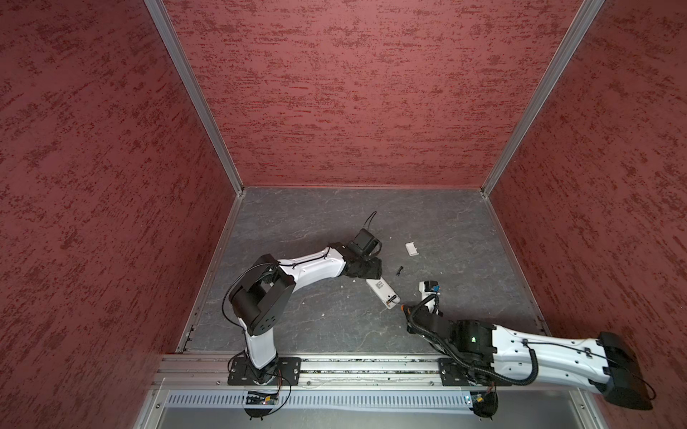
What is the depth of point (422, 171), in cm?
120.2
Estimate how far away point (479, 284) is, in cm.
93.6
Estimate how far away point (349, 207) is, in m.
1.16
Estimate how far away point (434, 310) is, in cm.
68.7
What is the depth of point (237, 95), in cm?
92.6
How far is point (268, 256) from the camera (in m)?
0.52
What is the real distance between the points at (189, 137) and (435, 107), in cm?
88.3
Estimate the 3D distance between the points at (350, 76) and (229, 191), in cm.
74.9
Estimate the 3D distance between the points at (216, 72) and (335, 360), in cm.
101.0
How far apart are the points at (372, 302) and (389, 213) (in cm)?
41.0
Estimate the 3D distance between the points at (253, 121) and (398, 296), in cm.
84.7
